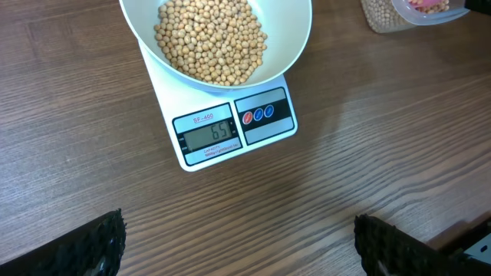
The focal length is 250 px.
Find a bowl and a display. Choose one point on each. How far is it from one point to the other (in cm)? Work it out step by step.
Bowl: at (284, 15), depth ≈ 26.8 cm
Display: at (210, 134), depth ≈ 28.2 cm
Offset across the image ≈ 15.2 cm
Depth offset = 28.2 - 26.8 = 1.4 cm
Distance = sqrt(offset across the image^2 + depth offset^2) = sqrt(15.2^2 + 1.4^2) = 15.3 cm
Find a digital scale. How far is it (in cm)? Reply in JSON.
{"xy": [222, 123], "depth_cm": 28.6}
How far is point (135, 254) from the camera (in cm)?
26.4
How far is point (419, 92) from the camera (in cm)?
40.1
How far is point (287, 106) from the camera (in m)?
0.312
